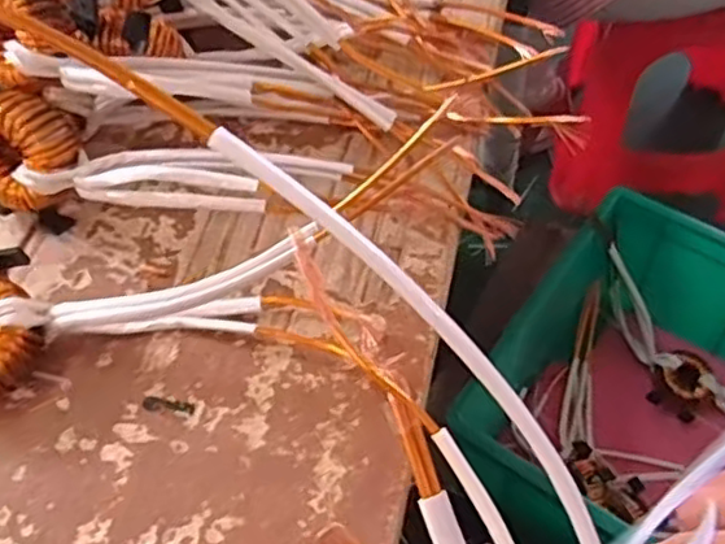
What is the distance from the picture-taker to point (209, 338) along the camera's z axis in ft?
1.647

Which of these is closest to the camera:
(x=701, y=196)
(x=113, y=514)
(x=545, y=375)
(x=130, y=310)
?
(x=113, y=514)

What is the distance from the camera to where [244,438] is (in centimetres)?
46.0

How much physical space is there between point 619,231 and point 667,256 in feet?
0.222

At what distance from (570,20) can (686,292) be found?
401mm

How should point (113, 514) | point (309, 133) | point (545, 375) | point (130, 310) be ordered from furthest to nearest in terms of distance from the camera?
point (545, 375)
point (309, 133)
point (130, 310)
point (113, 514)

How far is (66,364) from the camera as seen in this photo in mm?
503

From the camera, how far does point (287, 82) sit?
1.845ft

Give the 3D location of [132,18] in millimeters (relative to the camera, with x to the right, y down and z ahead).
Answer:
(-163, -181, 562)

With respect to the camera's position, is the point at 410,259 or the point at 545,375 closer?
the point at 410,259

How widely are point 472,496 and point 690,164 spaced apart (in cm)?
118.2

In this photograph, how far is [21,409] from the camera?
48.7 cm

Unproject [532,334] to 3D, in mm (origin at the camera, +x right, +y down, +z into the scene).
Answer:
(225, 81, 1022)

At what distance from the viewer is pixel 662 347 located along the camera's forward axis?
3.493ft

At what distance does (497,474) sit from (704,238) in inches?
15.72

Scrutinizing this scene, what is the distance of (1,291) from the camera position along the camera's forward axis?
0.489m

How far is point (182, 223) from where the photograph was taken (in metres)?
0.565

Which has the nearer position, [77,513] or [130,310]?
[77,513]

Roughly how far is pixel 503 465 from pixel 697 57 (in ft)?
3.558

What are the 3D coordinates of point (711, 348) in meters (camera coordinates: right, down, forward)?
(0.473, 0.103, 1.042)

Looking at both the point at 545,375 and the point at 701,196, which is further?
the point at 701,196

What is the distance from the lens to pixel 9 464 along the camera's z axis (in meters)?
0.468

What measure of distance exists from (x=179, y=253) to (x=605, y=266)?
67.0cm
